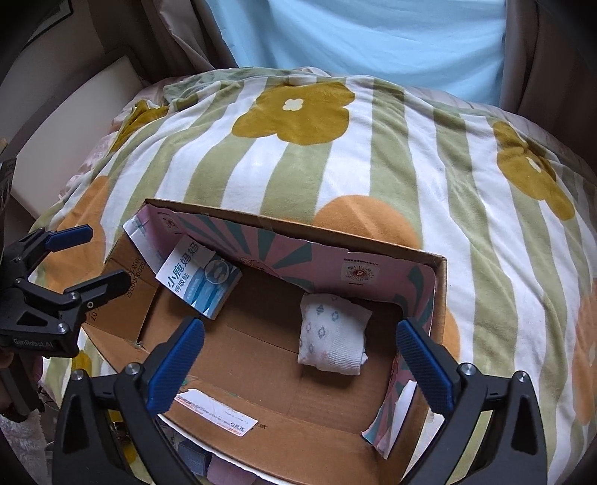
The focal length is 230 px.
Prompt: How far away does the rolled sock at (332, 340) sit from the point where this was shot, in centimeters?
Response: 18 centimeters

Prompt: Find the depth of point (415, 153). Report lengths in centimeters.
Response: 32 centimeters

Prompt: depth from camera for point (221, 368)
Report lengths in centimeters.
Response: 22 centimeters

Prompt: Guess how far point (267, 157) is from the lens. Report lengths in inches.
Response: 13 inches

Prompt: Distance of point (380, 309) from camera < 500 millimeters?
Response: yep

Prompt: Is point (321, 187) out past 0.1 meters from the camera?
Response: yep

